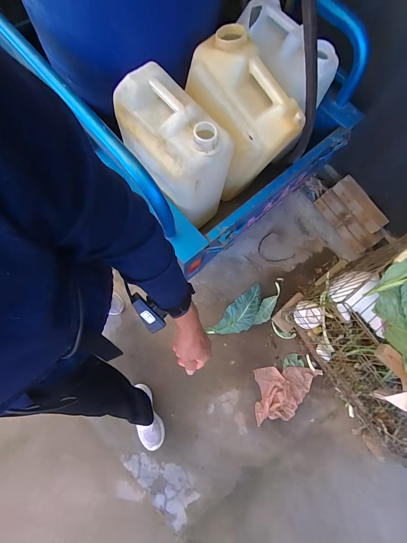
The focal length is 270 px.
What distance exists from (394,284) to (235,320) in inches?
25.52

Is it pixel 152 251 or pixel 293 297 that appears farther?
pixel 293 297

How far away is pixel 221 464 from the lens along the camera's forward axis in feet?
3.60

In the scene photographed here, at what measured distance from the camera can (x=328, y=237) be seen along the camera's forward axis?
4.386ft

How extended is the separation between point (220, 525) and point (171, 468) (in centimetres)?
27.1

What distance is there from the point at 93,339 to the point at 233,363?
91.8cm

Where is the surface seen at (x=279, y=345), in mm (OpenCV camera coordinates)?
(349, 342, 1251)

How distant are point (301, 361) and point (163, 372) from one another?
625 mm

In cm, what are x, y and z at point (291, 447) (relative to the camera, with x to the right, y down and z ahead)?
(36.2, 72.9, 112.1)

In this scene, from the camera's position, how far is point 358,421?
1.16m

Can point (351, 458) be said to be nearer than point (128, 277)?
No

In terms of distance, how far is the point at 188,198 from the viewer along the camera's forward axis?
761 mm

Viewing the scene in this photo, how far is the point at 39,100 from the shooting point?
182 mm

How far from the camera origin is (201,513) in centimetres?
104.0

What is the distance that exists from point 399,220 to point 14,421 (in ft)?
5.88

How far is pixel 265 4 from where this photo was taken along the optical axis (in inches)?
27.83

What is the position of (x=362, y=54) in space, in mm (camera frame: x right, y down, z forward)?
(467, -637, 796)

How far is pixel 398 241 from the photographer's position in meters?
1.03

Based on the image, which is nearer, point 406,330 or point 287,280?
point 406,330

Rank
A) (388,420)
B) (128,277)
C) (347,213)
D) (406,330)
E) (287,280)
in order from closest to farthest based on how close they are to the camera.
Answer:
(128,277) → (406,330) → (388,420) → (347,213) → (287,280)

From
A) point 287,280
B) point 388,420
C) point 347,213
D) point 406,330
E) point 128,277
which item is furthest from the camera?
point 287,280

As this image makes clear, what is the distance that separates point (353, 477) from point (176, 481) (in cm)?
70.8

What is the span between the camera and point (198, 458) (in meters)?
1.09
